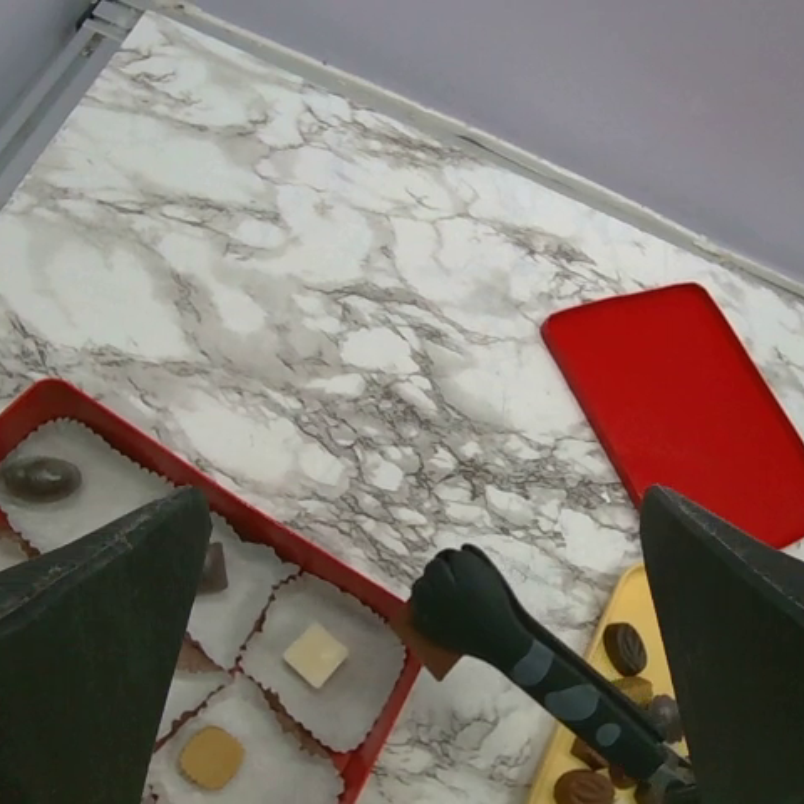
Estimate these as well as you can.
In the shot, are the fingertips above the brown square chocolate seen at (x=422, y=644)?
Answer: Yes.
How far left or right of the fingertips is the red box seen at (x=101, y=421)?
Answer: About 183 mm left.
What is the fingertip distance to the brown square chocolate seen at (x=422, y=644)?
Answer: I estimate 198 mm.
